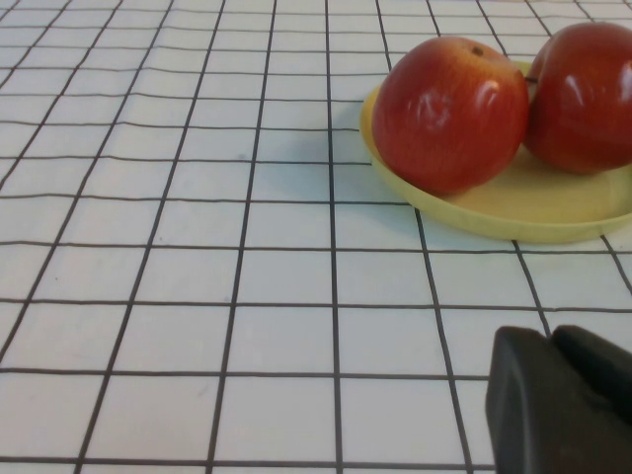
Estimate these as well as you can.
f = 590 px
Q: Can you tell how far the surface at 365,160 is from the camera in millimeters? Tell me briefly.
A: Somewhere near 375 millimeters.
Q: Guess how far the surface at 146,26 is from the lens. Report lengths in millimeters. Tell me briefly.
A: The camera is 528 millimeters from the surface at 146,26.
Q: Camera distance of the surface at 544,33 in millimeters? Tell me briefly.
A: 522 millimeters, roughly.
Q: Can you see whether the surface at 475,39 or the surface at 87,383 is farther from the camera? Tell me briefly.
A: The surface at 475,39.
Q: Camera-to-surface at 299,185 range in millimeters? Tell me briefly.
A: Approximately 356 millimeters.
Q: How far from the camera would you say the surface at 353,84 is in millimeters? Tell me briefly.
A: Maybe 450 millimeters.
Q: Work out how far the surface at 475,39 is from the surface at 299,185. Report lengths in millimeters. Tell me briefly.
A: I get 256 millimeters.
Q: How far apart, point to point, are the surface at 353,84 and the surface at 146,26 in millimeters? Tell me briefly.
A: That's roughly 205 millimeters.
